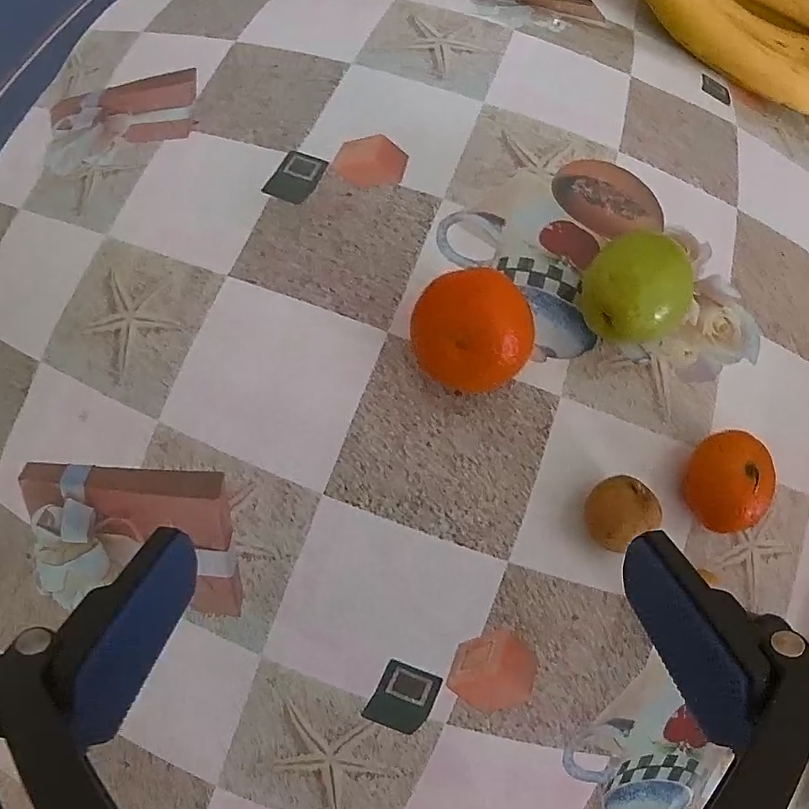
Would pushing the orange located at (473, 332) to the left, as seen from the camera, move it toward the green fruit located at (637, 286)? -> no
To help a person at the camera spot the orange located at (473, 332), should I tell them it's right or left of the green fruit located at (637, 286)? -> left
